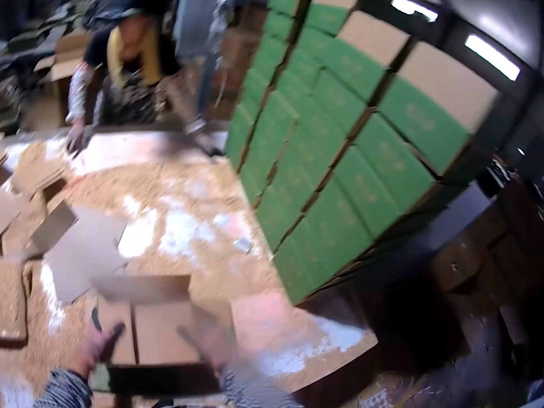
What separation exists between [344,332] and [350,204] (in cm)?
51.1

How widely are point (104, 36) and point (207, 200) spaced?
81.0 cm

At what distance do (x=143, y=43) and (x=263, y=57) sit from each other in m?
0.481

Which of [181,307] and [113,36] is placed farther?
[113,36]

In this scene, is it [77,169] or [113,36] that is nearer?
[113,36]

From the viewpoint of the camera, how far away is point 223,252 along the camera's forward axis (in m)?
0.812

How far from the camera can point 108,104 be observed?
928 mm

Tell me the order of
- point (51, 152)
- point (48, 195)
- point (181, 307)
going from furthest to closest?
point (51, 152) > point (48, 195) > point (181, 307)

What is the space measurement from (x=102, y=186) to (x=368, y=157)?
876 mm

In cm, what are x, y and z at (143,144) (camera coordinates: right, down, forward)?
(-57.2, -26.8, 98.1)

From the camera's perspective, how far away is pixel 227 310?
2.223 ft

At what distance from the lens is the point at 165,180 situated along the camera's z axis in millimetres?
905

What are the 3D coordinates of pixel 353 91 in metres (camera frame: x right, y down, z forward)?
(0.185, -0.244, 0.486)

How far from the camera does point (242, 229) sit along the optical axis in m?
0.895

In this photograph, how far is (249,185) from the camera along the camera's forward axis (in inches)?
38.24

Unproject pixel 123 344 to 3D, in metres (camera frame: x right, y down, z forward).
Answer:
(-0.315, 0.310, 0.403)

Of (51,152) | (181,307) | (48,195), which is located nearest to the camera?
(181,307)

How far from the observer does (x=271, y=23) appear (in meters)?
0.713

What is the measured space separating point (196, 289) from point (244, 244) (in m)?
0.242

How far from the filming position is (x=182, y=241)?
2.572ft

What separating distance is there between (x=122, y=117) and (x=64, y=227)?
0.659 m

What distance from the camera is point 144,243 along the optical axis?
714 mm

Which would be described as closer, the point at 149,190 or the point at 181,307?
the point at 181,307
